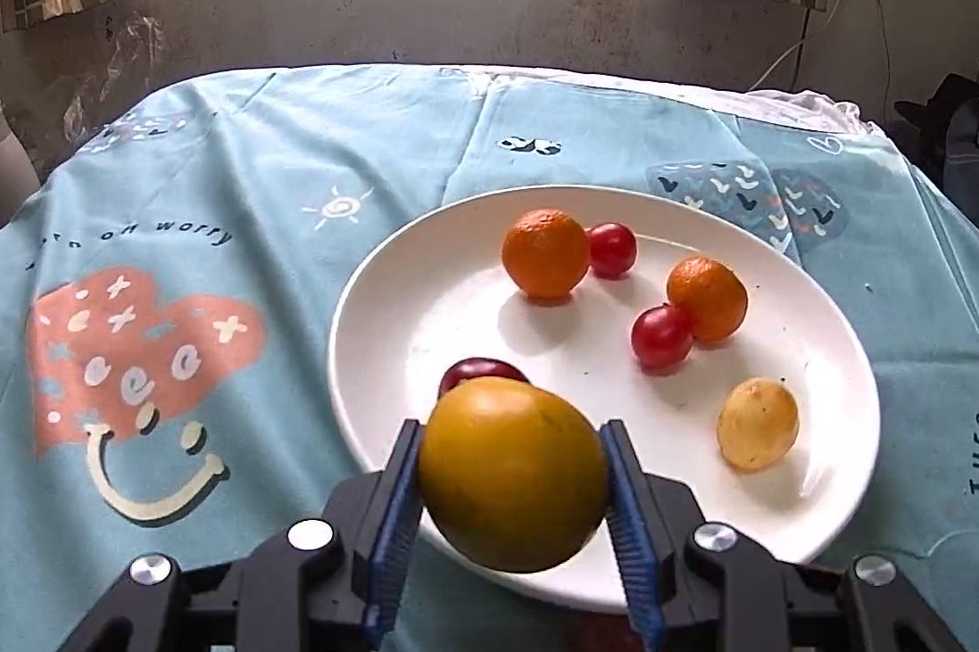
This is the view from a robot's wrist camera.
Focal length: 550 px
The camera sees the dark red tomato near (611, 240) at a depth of 30.1 cm.
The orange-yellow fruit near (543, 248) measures 4.6 cm across.
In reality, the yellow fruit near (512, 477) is 3.7 cm wide.
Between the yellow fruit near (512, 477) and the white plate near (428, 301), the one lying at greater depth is the white plate.
